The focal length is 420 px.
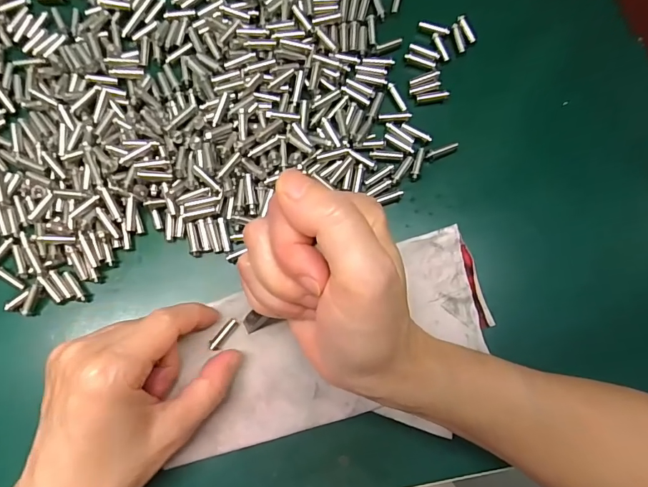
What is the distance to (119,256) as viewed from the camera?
24.7 cm

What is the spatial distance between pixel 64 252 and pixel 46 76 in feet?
0.38

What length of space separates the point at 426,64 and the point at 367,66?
0.127 feet

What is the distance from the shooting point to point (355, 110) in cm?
27.2

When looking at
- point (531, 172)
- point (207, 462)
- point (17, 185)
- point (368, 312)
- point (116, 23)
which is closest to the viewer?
point (368, 312)

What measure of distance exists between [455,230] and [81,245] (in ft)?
0.71

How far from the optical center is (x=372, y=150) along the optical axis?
26.6cm

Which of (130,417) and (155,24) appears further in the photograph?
(155,24)

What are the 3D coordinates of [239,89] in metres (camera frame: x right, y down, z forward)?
(-0.053, -0.095, 0.263)

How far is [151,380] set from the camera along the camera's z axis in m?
0.21

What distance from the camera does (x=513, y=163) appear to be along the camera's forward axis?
1.561 feet

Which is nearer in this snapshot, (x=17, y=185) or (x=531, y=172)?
(x=17, y=185)

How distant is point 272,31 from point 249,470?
267 millimetres

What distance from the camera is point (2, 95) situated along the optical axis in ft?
0.86

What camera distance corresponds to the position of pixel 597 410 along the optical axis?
0.18 meters

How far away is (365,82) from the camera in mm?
276

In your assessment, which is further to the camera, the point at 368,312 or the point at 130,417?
the point at 130,417

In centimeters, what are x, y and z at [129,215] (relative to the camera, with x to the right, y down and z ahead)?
(-11.6, -1.6, 24.4)

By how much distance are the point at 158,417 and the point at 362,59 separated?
24.4 cm

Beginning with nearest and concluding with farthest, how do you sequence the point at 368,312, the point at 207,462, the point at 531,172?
the point at 368,312
the point at 207,462
the point at 531,172

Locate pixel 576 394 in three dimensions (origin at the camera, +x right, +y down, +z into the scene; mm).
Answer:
(114, 68, 188)

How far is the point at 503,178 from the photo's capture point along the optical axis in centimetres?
49.0

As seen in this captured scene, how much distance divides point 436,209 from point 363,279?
0.14 metres
